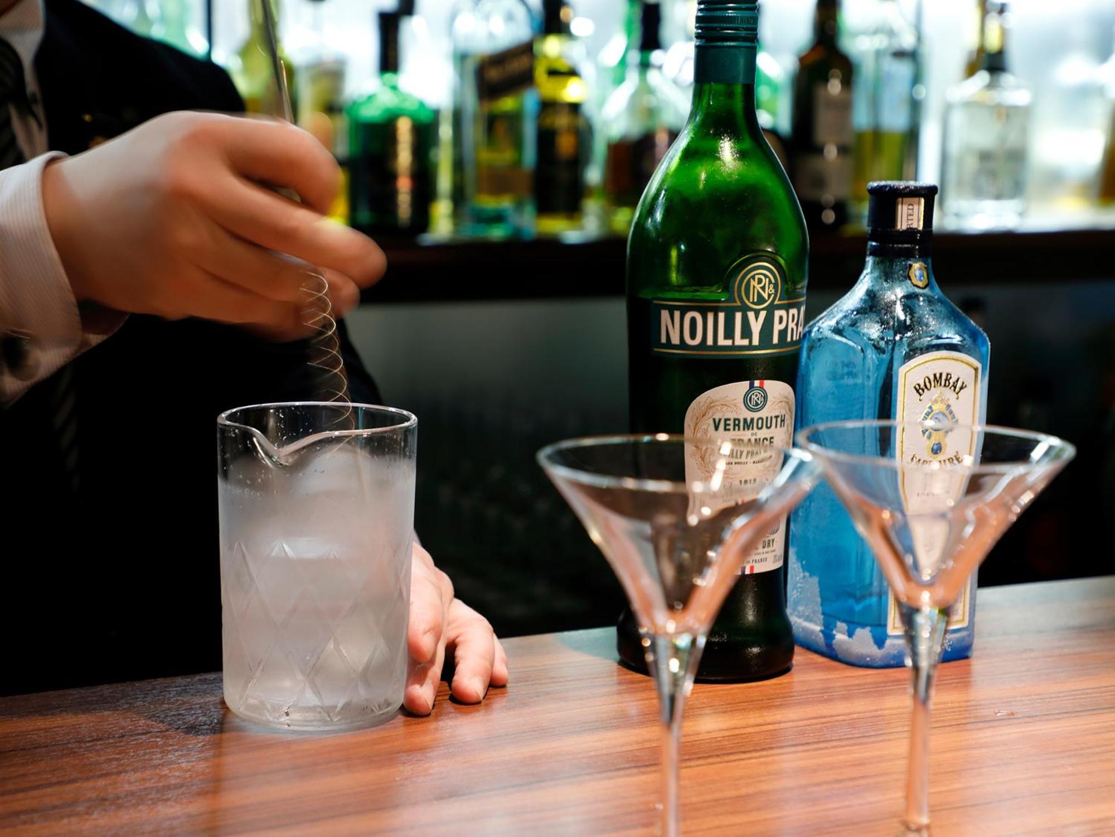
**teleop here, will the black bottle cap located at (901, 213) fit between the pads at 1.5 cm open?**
No

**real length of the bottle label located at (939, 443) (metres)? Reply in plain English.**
From one end to the other, the bottle label located at (939, 443) is roughly 0.150 m.

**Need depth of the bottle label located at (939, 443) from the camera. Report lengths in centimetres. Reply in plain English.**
Looking through the camera, the bottle label located at (939, 443) is about 100.8 cm away.

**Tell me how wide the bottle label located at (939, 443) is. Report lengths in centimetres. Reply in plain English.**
To grasp the bottle label located at (939, 443), the gripper must open about 4.2 cm.

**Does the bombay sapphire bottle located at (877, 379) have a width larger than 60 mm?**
Yes

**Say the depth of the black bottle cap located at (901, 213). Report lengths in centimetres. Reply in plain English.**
The black bottle cap located at (901, 213) sits 106.3 cm from the camera.

